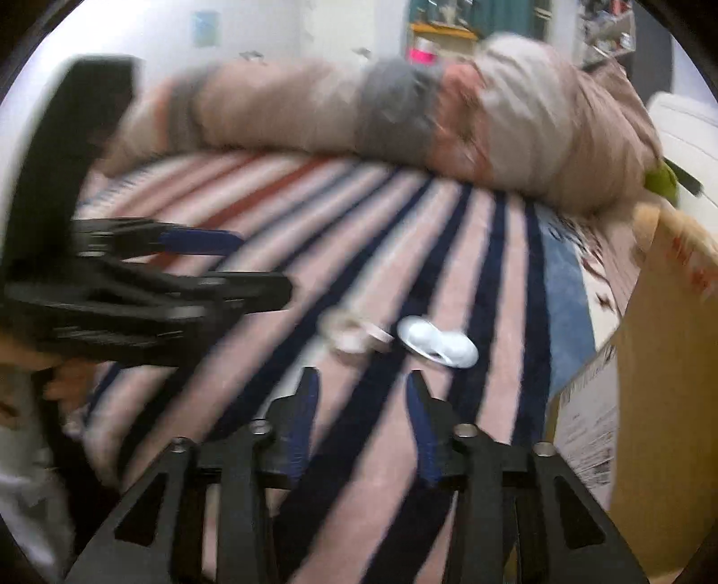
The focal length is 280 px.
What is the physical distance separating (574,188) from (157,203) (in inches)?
30.88

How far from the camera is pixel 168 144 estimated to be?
1.773 feet

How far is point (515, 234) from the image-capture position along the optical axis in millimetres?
358

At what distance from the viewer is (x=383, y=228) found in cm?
33.7

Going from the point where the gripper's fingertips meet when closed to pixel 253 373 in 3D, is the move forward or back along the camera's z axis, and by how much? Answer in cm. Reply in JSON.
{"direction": "forward", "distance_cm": 6.5}

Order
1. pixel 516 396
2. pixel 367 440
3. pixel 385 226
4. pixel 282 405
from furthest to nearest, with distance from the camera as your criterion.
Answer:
1. pixel 385 226
2. pixel 516 396
3. pixel 367 440
4. pixel 282 405

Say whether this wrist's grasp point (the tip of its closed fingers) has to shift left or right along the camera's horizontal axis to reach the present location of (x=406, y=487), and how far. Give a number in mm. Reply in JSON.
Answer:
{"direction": "right", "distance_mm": 29}

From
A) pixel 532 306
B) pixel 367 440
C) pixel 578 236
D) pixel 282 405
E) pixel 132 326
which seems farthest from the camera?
pixel 578 236

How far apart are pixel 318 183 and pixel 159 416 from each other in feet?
1.350

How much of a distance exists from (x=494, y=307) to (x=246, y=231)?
30.3 centimetres

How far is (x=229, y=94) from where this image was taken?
43.6 centimetres

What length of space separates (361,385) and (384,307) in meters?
0.079

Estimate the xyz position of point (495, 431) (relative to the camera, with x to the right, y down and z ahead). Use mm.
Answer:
(100, 90, 169)

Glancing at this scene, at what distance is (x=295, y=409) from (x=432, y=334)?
0.494ft

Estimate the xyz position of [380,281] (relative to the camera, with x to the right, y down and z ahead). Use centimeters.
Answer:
(2.1, -2.5, 26.9)

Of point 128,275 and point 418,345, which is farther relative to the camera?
point 418,345

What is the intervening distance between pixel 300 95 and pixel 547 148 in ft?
1.532

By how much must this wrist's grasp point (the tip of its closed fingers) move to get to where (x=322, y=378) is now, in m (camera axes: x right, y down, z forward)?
(-0.027, 0.016, 0.068)

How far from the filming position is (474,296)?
0.861 ft

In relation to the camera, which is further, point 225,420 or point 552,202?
point 552,202

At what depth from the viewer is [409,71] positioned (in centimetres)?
37.3

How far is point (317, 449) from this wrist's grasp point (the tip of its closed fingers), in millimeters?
68

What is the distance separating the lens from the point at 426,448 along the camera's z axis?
7.4 cm

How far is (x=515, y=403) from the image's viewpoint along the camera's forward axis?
0.183 metres

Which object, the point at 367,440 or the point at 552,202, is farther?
the point at 552,202

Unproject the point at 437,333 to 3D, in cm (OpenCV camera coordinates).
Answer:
(6.4, 2.1, 21.6)

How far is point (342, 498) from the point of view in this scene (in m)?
0.138
